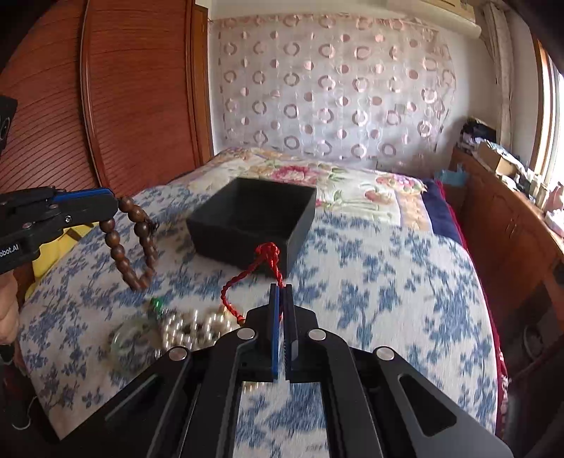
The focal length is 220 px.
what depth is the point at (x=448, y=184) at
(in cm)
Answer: The depth is 126.7 centimetres.
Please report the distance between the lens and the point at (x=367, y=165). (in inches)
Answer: The camera is 75.4 inches from the point at (x=367, y=165).
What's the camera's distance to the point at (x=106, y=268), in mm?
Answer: 248 millimetres, roughly.
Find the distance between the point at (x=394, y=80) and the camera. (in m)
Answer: 1.316 metres from the camera.
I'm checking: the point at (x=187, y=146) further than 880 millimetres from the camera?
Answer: yes
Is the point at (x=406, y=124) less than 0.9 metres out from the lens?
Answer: no
